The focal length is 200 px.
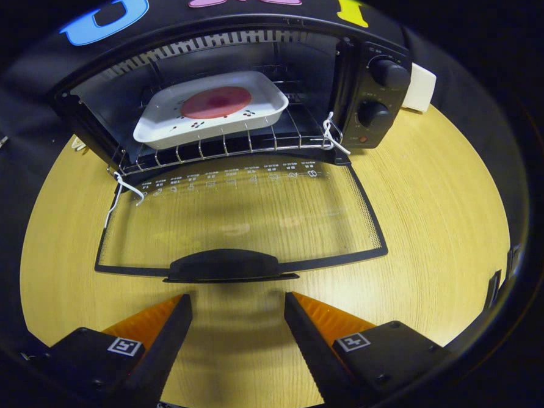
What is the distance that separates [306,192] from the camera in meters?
0.219

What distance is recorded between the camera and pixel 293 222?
202mm

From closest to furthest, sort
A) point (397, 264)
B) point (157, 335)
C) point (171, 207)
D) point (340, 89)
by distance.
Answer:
point (157, 335), point (340, 89), point (397, 264), point (171, 207)

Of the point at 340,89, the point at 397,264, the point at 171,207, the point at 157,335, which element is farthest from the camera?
the point at 171,207

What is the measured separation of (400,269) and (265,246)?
15.3 centimetres

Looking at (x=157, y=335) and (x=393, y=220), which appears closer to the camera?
(x=157, y=335)

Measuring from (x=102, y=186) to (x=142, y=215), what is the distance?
12.9 centimetres

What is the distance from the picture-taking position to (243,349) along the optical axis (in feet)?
0.451

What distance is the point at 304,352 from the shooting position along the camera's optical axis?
3.35 inches

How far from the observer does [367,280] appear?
17.1 centimetres

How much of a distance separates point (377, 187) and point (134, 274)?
12.07 inches

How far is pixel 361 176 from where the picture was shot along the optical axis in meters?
0.234

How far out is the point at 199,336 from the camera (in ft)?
0.467

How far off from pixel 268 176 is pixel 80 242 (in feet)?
0.969

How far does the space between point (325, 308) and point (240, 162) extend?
20.2 cm

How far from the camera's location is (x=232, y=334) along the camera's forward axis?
145mm

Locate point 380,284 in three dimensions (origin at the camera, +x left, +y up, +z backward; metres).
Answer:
(-0.116, -0.090, -0.168)

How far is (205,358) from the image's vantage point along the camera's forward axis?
0.424 ft

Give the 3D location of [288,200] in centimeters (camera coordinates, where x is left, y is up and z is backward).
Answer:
(-1.8, 0.4, -21.4)

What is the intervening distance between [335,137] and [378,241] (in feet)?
0.432

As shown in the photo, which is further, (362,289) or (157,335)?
(362,289)

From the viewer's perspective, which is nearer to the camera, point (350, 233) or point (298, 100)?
point (350, 233)

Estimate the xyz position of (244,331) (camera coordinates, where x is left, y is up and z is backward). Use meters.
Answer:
(0.020, -0.134, -0.147)
